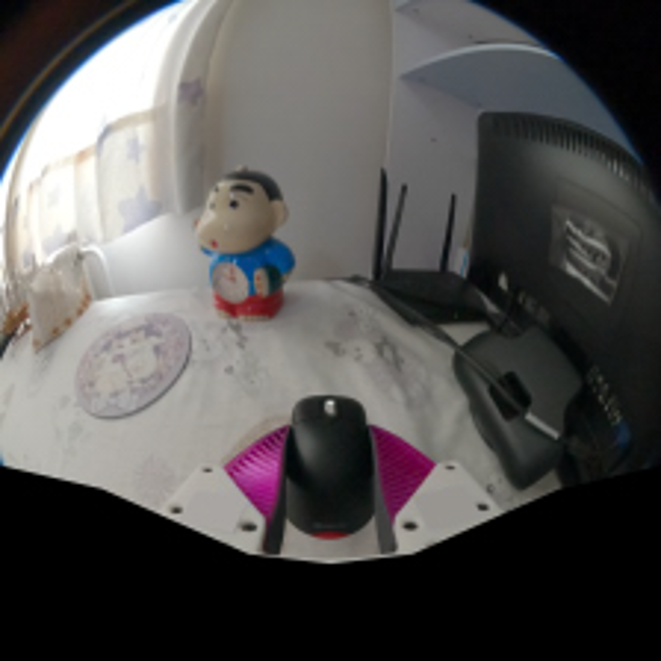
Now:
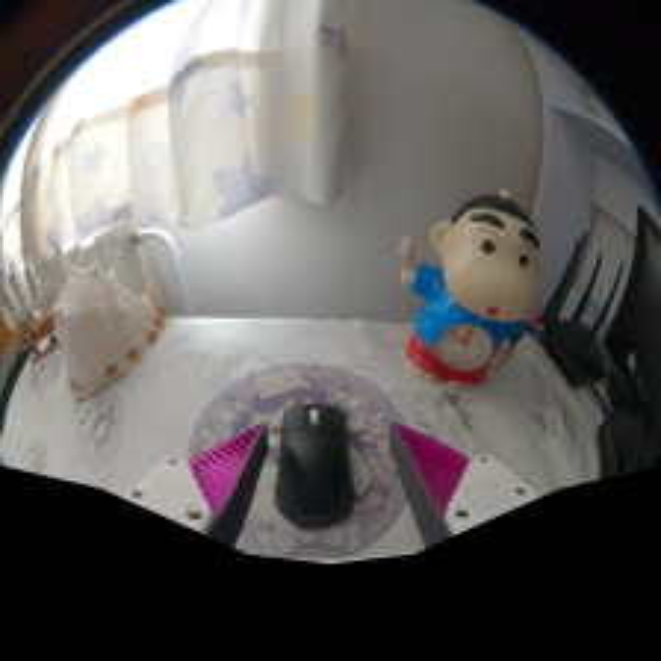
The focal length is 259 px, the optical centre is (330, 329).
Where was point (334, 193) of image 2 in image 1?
[192, 204]
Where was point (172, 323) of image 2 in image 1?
[93, 304]
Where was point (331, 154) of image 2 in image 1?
[186, 177]
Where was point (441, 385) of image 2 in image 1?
[231, 319]
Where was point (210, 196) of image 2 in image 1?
[116, 219]
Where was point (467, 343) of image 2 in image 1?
[235, 280]
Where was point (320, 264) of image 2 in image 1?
[202, 261]
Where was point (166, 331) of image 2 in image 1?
[89, 310]
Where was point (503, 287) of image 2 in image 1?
[219, 226]
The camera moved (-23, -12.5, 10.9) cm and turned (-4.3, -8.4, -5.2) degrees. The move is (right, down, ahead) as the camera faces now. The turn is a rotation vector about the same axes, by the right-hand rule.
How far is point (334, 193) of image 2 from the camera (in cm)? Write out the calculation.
Match in image 1: (192, 204)
Lens distortion: too large to triangulate
Estimated depth ~ 40.0 cm
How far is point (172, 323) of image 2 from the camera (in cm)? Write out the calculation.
Match in image 1: (93, 304)
Lens distortion: too large to triangulate
Estimated depth ~ 34.7 cm
